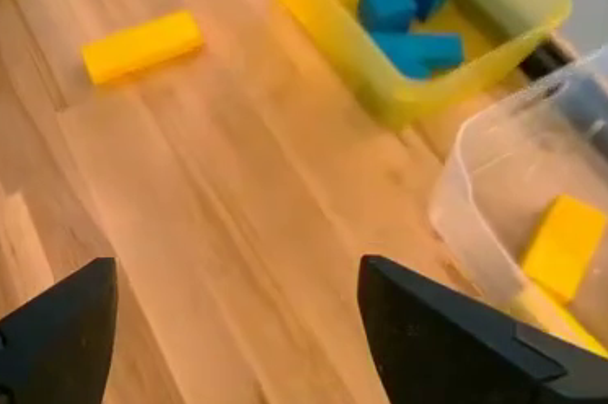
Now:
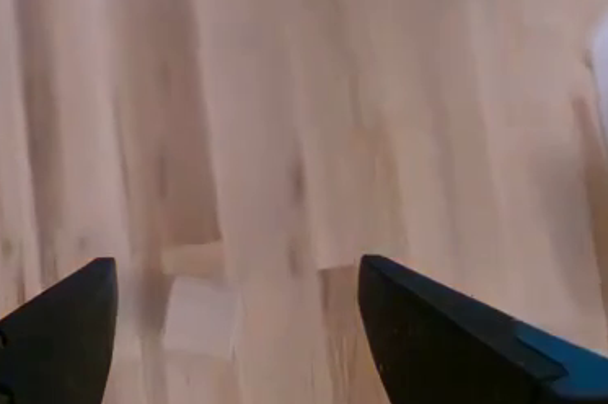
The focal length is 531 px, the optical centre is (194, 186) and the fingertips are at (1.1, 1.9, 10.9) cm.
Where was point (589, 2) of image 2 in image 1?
[415, 195]
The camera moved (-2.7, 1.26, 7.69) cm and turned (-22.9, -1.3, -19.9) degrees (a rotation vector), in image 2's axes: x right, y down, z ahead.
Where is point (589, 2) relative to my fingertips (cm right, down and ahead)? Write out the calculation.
In image 1: (415, 195)
Lens distortion: small
Without the rotation = (415, 195) rotated by (22.9, 1.3, 19.9) degrees = (460, 61)
Shift in x = 460 - 589 = -129 px
Pixels from centre = 460 - 194 = 266 px
Depth = (focal length * move right - pixels from centre * move ahead) / shift = (531 * (-2.7) - 266 * 7.69) / (-129) = (-1433.7 - 2045.54) / (-129) = -3479.24 / (-129) = 27.0 cm
Right of the camera ~ 20.3 cm
Down from the camera ~ -9.5 cm
Offset = (right, down, depth) - fingertips = (20.3, -9.5, 27.0) - (1.1, 1.9, 10.9) = (19.2, -11.4, 16.1) cm
Between the fingers? no
